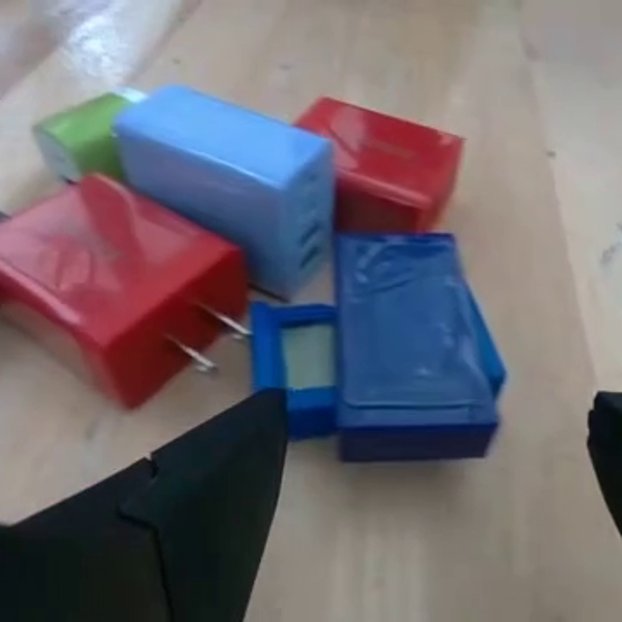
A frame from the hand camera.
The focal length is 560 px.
Query: Figure out the distance from the fingertips to the dark blue block near (415, 405). (in centimeters)
Result: 1.0 cm.
Query: Would the light blue plug block near (218, 161) remain out ahead of the end effector after it moves 10 cm forward? Write 1 for yes and 0 for no.
Result: 0
Query: What is the fingertip distance to the red block near (95, 268) in centimeters?
Result: 9.3 cm.
